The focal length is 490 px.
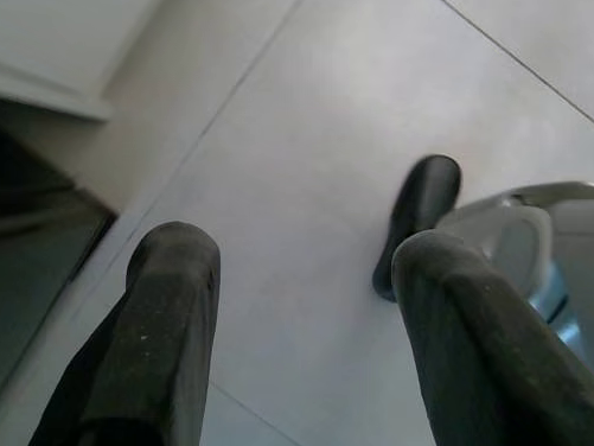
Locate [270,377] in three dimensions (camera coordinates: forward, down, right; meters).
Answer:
(0.631, 0.203, -0.035)

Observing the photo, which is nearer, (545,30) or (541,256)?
(541,256)

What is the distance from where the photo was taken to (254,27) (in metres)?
0.589

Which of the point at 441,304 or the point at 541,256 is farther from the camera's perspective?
the point at 541,256

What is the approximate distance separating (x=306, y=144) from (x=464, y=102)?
19.9cm

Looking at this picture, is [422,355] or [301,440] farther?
[301,440]

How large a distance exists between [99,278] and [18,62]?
31.9 cm

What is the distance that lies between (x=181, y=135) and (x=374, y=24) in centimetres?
27.1

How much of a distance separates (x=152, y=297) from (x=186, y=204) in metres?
0.552

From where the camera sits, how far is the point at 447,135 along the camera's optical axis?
60.4cm

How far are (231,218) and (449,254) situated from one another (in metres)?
0.534

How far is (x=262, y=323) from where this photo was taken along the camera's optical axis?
2.045ft

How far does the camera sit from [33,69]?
40.4cm

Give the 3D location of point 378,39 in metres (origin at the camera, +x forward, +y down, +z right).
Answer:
(0.593, -0.223, 0.099)

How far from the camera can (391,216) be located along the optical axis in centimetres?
61.4

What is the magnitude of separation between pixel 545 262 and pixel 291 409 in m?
0.467

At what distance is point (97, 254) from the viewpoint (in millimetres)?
614

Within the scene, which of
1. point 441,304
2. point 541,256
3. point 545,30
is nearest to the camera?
point 441,304

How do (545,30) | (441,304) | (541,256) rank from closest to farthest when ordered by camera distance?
(441,304) → (541,256) → (545,30)

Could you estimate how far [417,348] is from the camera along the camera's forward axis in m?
0.094

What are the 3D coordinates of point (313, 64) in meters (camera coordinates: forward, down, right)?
(0.597, -0.194, 0.020)

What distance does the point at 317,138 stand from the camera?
0.607 m

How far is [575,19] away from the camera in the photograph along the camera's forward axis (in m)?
0.591
